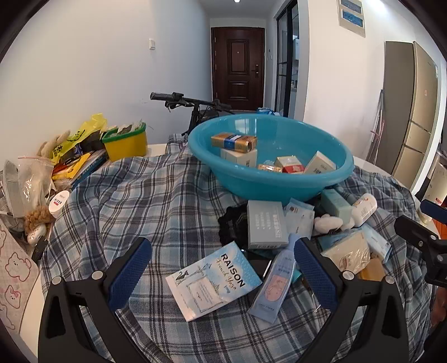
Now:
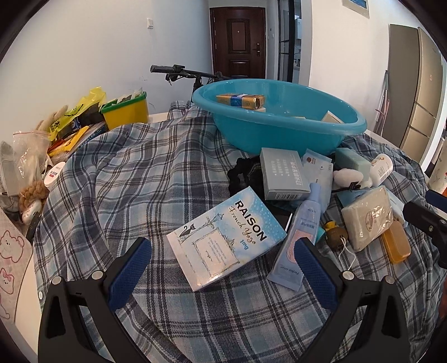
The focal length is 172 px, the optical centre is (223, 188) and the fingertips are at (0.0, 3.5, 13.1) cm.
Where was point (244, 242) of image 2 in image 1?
[227, 287]
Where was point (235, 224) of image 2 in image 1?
[220, 273]
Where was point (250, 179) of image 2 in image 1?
[238, 227]
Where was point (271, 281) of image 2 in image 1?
[251, 314]
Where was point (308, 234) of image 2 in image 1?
[284, 278]
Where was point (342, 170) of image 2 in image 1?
[323, 217]
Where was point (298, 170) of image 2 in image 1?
[279, 222]
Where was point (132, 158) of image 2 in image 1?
[132, 195]
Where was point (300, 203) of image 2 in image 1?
[279, 251]
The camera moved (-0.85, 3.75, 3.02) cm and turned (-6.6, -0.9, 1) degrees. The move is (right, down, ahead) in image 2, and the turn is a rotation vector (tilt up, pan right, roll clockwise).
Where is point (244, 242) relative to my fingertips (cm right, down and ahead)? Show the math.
Same point in image 1: (227, 287)
Lens distortion: too large to triangulate
Depth by eye ≈ 12.9 cm
Right of the camera ≈ 1.6 cm
Down from the camera ≈ 4.2 cm
Offset = (right, down, depth) − fingertips = (1.6, 4.2, 12.9) − (0.0, 3.5, 13.1) = (1.6, 0.7, -0.2) cm
If I closed now, would that point be between the fingertips? yes
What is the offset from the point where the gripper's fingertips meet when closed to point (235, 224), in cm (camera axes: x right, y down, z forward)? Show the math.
Same point in image 1: (220, 273)
Lens distortion: too large to triangulate
Depth by eye ≈ 13.7 cm
Right of the camera = (x − centre x) × depth / focal length = (235 − 223) × 13.7 / 172 = 1.0 cm
Down from the camera = (y − centre y) × depth / focal length = (224 − 188) × 13.7 / 172 = 2.9 cm
Offset = (right, down, depth) − fingertips = (1.0, 2.9, 13.7) − (0.0, 3.5, 13.1) = (1.0, -0.6, 0.6) cm
If I closed now, would that point be between the fingertips? maybe
